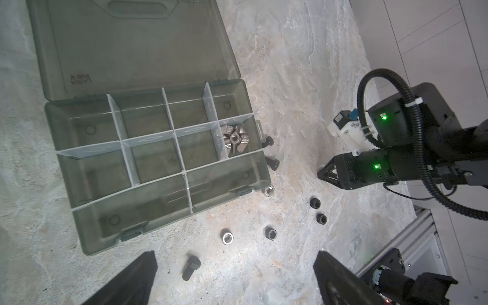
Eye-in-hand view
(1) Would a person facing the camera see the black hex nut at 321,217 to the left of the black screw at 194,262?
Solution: yes
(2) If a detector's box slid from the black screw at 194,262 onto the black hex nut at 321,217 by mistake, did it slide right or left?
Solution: right
